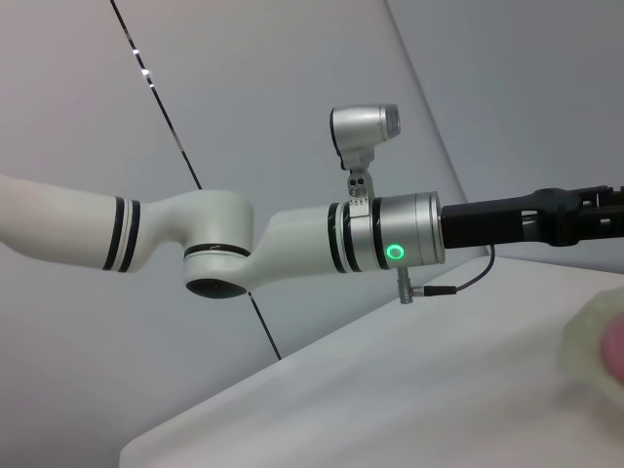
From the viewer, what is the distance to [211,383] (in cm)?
82.3

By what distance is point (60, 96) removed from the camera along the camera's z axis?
0.735 m

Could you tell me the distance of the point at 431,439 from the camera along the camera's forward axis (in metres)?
0.505

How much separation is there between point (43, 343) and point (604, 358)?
2.093ft

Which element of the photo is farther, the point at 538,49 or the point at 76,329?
the point at 76,329

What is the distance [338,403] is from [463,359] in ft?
0.462

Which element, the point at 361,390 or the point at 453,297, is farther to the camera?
the point at 453,297

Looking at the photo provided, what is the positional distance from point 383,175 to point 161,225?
449 millimetres

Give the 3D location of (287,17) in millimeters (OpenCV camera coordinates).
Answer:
(-43, -297, 807)

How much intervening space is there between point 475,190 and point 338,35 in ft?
0.969

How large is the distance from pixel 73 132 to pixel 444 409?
0.547m

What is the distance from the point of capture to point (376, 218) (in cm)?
43.8

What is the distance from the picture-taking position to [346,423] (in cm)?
58.9

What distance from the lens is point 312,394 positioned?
2.256 feet

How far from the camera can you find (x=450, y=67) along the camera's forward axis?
0.782 metres

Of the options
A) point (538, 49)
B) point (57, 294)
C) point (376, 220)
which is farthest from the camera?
point (57, 294)

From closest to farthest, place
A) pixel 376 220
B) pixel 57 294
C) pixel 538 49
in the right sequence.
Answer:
pixel 376 220 < pixel 538 49 < pixel 57 294

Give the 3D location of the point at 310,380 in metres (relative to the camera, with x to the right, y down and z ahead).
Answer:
(-0.010, 0.179, 0.728)

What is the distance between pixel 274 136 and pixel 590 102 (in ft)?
1.307

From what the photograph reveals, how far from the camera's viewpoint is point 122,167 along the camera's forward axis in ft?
2.506

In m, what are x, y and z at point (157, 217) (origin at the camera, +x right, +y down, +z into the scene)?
(-0.133, -0.015, 0.488)

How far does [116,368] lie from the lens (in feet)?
2.558

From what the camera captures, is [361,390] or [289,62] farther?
[289,62]
